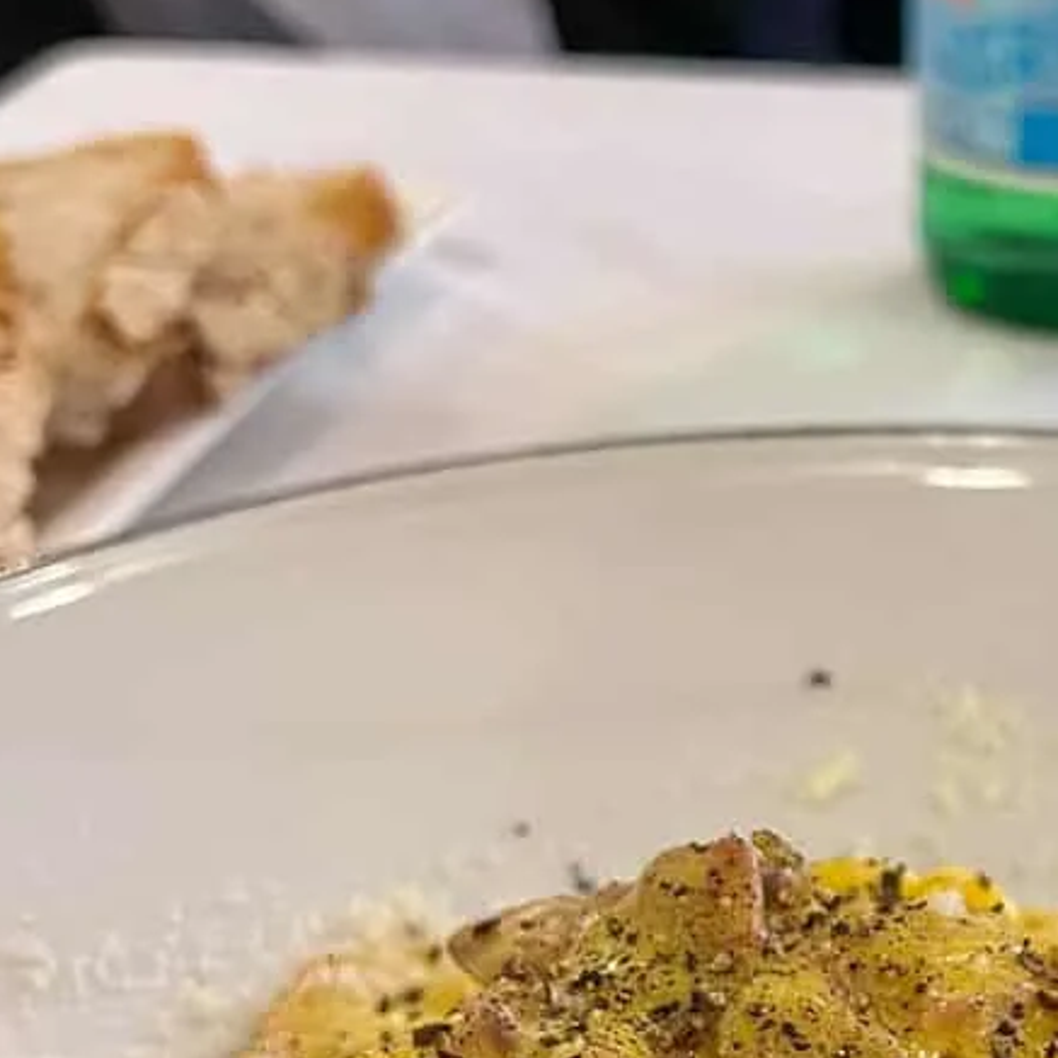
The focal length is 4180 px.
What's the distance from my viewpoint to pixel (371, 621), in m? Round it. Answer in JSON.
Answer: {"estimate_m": 0.60}
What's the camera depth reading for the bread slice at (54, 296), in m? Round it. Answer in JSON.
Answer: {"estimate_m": 0.67}
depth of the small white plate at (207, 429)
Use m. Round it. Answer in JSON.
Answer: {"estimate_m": 0.67}
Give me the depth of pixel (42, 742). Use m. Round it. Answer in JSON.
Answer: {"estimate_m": 0.57}
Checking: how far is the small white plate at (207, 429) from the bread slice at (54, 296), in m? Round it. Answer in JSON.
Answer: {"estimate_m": 0.03}
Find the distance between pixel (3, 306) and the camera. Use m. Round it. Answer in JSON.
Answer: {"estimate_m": 0.66}
